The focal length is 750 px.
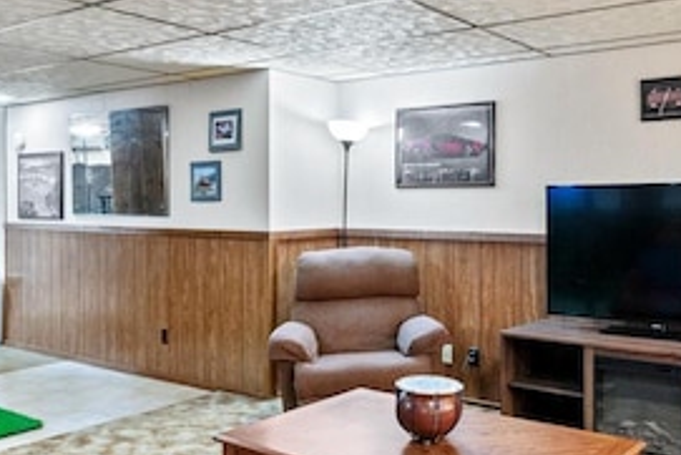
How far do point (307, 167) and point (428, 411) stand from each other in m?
3.05

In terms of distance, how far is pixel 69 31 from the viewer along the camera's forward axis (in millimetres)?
4029

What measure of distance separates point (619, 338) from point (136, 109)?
3954 mm

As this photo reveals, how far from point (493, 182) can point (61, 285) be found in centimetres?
386

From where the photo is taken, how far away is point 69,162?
6.56 meters

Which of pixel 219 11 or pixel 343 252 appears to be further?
pixel 343 252

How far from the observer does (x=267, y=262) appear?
199 inches

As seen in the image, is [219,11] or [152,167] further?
[152,167]

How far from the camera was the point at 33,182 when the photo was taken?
271 inches

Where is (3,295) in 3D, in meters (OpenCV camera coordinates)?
(-2.87, 0.58, 7.23)

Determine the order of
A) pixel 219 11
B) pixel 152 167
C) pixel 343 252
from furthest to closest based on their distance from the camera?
pixel 152 167 > pixel 343 252 > pixel 219 11

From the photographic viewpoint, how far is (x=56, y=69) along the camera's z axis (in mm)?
5181

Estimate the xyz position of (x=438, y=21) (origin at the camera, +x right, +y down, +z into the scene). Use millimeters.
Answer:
(483, -990, 3528)

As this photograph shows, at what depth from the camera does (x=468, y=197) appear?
15.5 feet

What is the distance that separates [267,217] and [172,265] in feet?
3.41

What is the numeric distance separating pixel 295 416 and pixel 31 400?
3.02m

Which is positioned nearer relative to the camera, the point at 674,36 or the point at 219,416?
the point at 674,36

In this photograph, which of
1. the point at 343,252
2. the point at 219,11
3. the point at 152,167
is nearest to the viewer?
the point at 219,11

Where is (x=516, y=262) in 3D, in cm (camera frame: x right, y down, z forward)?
(110, 22, 450)

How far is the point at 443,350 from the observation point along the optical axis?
4.58 meters

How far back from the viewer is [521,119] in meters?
4.46

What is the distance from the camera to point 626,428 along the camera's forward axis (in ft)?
11.9

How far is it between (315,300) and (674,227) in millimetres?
2151
